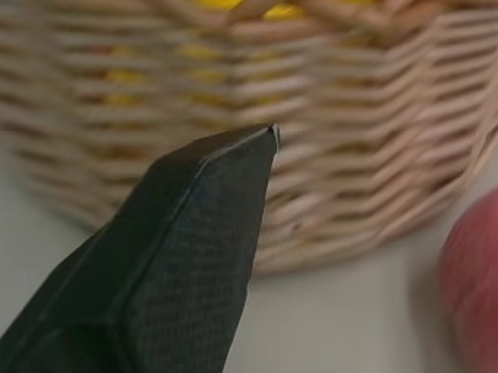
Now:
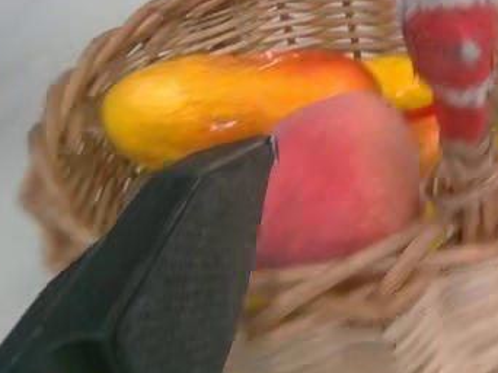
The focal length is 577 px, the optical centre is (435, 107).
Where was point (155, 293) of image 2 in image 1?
on the gripper
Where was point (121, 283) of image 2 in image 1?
on the gripper
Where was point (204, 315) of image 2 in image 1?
on the gripper
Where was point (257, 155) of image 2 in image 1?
on the gripper
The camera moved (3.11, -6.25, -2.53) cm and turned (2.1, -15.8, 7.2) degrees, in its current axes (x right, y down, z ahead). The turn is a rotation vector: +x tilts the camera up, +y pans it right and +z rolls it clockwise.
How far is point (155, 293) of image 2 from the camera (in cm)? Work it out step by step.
Match in image 1: it moves with the camera, so can't triangulate
Estimated depth ≈ 6.1 cm
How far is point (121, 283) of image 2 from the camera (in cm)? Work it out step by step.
Match in image 1: it moves with the camera, so can't triangulate
Estimated depth ≈ 5.8 cm
